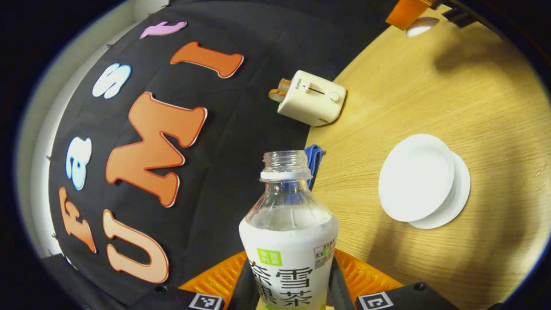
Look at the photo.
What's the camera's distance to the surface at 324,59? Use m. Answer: The surface at 324,59 sits about 0.707 m away.
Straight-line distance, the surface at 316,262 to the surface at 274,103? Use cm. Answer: 62.3 cm or so.
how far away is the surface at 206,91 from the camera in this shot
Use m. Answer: 0.575 m from the camera.
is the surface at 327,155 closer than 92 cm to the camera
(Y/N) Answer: Y
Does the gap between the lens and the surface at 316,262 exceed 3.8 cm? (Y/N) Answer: Y
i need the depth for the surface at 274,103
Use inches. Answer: Close to 25.1 in.
